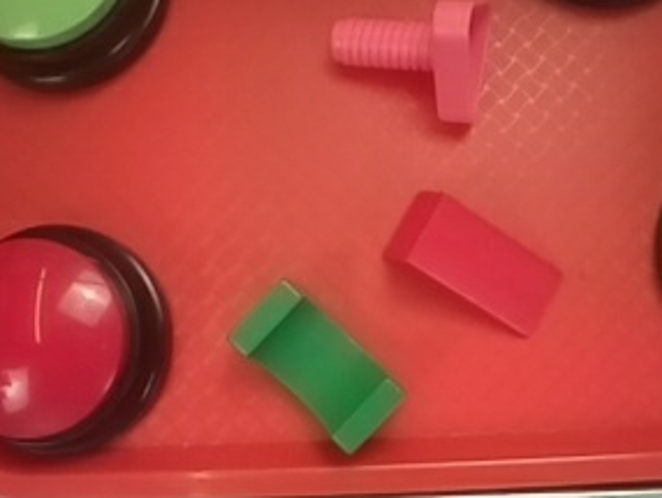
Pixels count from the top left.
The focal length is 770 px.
Q: From the camera, how far is the spot at pixel [410, 228]?
A: I'd say 11.5 inches.
Q: How far apart are the spot at pixel [68, 61] and the green arch block at [315, 367] in real space, point to point?
A: It comes to 6.0 inches.
Q: need distance the red wedge block at [475, 262] to the pink toy bolt at [417, 54]
A: Around 3.2 inches, point to point.
Q: Can you measure the spot at pixel [128, 302] to the spot at pixel [61, 462]?
A: I'd say 2.8 inches.
